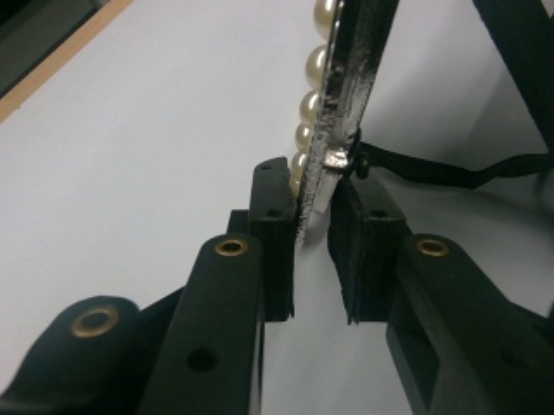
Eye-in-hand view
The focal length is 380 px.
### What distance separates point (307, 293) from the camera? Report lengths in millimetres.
Estimated at 149 mm.

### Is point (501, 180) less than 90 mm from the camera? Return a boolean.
false

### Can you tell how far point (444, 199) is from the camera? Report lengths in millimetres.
The depth is 153 mm.

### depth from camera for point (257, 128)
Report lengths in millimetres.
About 214 mm from the camera.

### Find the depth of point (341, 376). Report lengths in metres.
Somewhere near 0.128 m.

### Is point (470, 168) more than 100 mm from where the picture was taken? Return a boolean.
true

